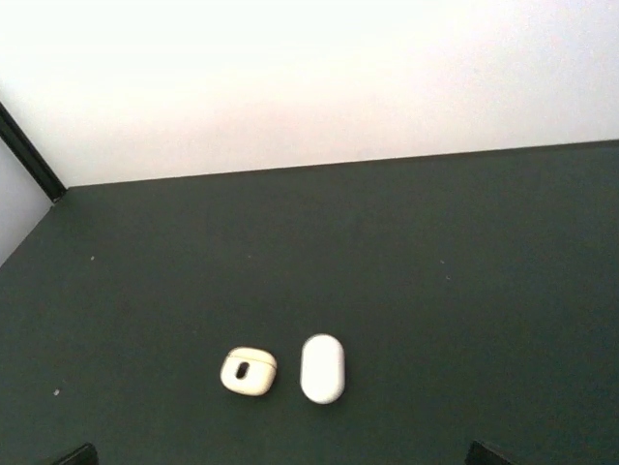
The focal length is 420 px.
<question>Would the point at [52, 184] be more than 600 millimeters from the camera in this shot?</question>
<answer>yep</answer>
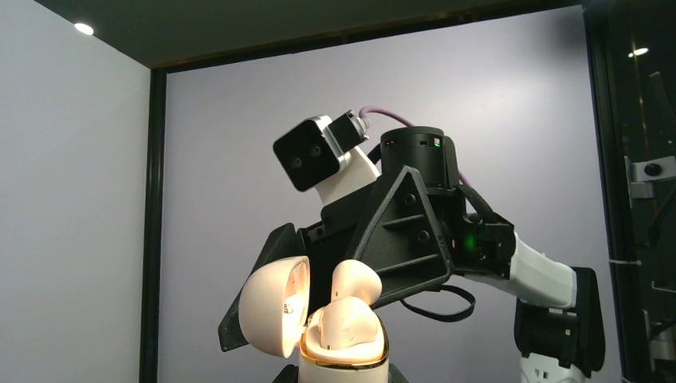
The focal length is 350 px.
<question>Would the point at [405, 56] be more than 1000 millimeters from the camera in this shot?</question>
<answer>nope</answer>
